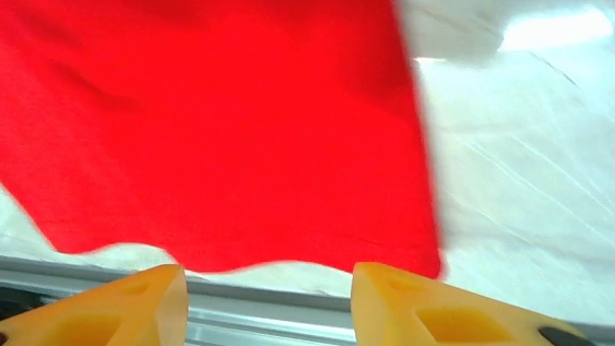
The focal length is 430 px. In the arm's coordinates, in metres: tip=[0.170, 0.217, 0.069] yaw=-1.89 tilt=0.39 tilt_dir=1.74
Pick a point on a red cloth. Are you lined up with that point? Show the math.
Red cloth: pixel (160, 40)
Going straight down, the gripper lands at: (329, 125)
Offset right in the picture ≈ -0.058 m
Offset up in the picture ≈ 0.022 m
Picture right, in the arm's axes = (cos(yaw), sin(yaw)) = (cos(-1.89), sin(-1.89)) = (-0.314, -0.949)
Picture up, in the arm's axes = (-sin(yaw), cos(yaw)) = (0.949, -0.314)
Move = offset right × picture right + offset up × picture up = -0.058 × (-0.314, -0.949) + 0.022 × (0.949, -0.314) = (0.039, 0.048) m
Goal = tip + move = (0.170, 0.217) + (0.039, 0.048) = (0.209, 0.265) m
Distance to move = √(0.039² + 0.048²) = 0.062 m
Lined up (within 0.02 m)? 0.062 ≥ 0.02, so no
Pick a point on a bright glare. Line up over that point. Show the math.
Bright glare: pixel (589, 24)
Going straight down, the gripper lands at: (329, 125)
Offset right in the picture ≈ 0.058 m
Offset up in the picture ≈ 0.041 m
Picture right, in the arm's axes = (cos(yaw), sin(yaw)) = (cos(-1.89), sin(-1.89)) = (-0.314, -0.949)
Picture up, in the arm's axes = (-sin(yaw), cos(yaw)) = (0.949, -0.314)
Move = offset right × picture right + offset up × picture up = 0.058 × (-0.314, -0.949) + 0.041 × (0.949, -0.314) = (0.021, -0.068) m
Goal = tip + move = (0.170, 0.217) + (0.021, -0.068) = (0.191, 0.149) m
Distance to move = √(0.021² + (-0.068)²) = 0.071 m
Lined up before moving (within 0.02 m)? 0.071 ≥ 0.02, so no
